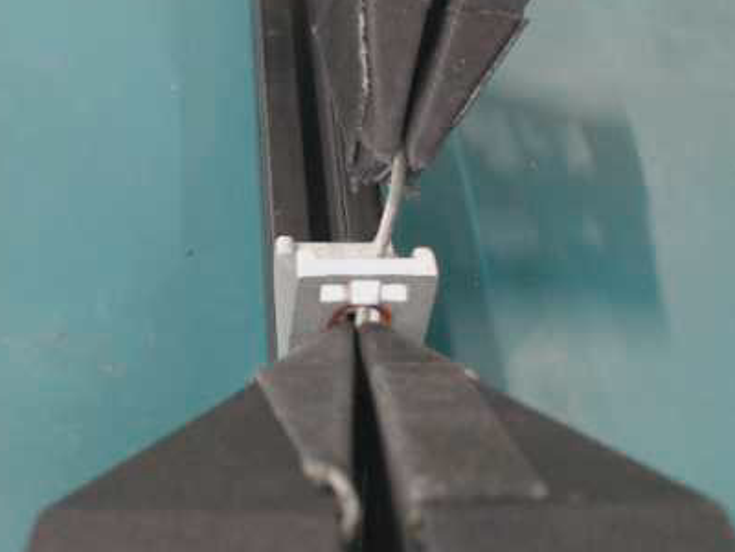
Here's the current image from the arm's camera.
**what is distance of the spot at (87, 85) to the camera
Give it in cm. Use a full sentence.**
From where the picture was taken, the spot at (87, 85) is about 26.6 centimetres away.

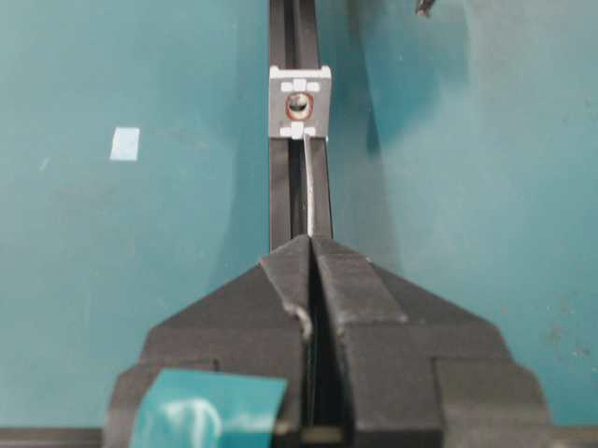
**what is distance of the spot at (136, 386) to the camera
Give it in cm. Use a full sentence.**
From where the picture was taken, the spot at (136, 386) is about 7.3 centimetres away.

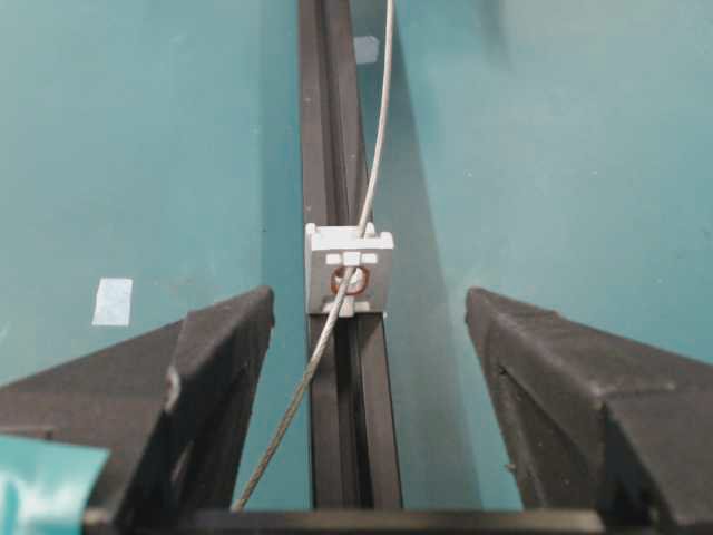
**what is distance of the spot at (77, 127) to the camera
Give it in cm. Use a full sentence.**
From where the picture was taken, the spot at (77, 127) is about 27.1 centimetres away.

